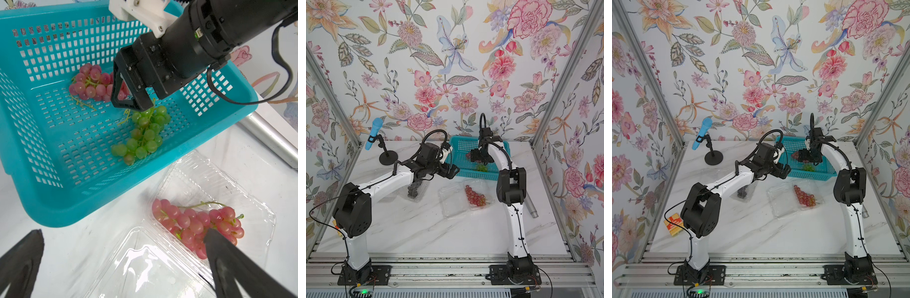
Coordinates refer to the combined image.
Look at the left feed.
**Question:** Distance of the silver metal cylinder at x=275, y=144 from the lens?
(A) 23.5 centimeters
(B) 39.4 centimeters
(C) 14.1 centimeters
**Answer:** (B) 39.4 centimeters

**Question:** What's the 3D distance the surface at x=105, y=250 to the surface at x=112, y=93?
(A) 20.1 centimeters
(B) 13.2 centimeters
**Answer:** (A) 20.1 centimeters

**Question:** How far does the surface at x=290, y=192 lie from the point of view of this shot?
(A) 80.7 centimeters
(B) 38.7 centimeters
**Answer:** (B) 38.7 centimeters

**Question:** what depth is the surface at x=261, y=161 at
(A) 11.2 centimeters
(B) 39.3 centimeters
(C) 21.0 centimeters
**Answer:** (B) 39.3 centimeters

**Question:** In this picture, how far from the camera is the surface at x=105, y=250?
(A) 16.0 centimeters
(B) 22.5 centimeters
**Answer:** (B) 22.5 centimeters

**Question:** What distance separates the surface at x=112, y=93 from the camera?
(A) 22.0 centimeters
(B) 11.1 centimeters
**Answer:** (A) 22.0 centimeters

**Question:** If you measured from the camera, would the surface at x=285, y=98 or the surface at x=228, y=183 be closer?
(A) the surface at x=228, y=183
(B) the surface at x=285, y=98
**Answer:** (A) the surface at x=228, y=183

